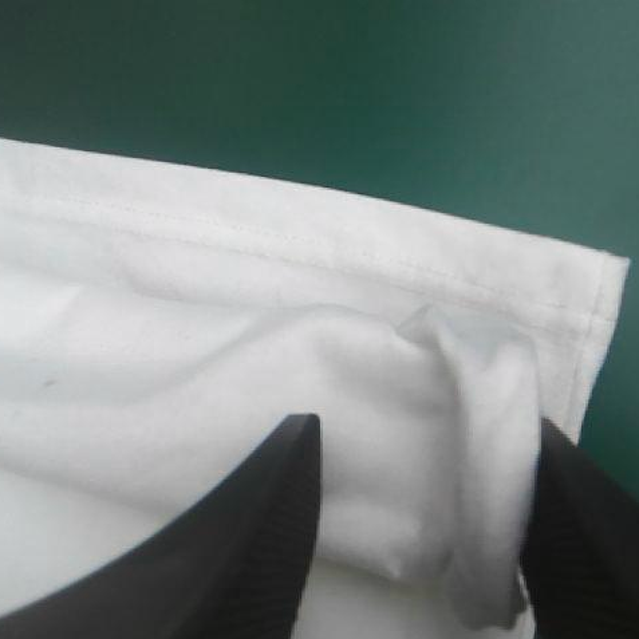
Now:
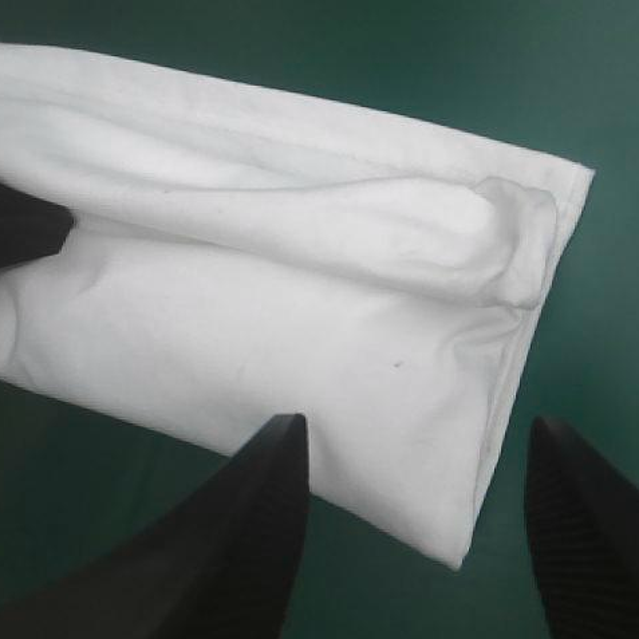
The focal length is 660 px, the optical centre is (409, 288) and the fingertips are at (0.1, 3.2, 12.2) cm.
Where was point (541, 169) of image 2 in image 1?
[547, 263]
